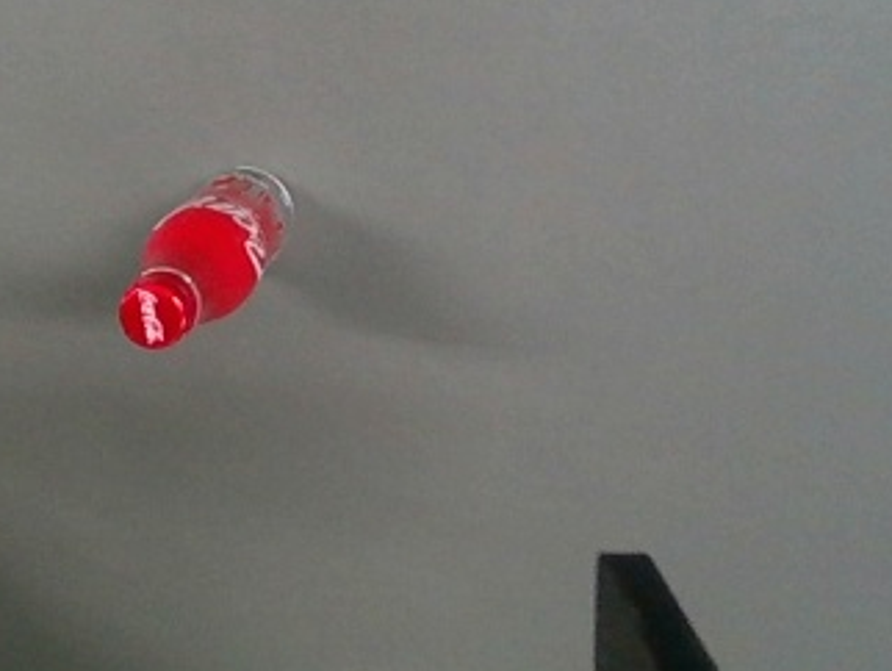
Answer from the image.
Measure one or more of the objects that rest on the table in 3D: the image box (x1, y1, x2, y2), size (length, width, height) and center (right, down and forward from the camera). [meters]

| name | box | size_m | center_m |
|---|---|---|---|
| red soda bottle | [119, 166, 294, 349] | [0.046, 0.043, 0.191] | [-0.101, -0.046, 0.482] |

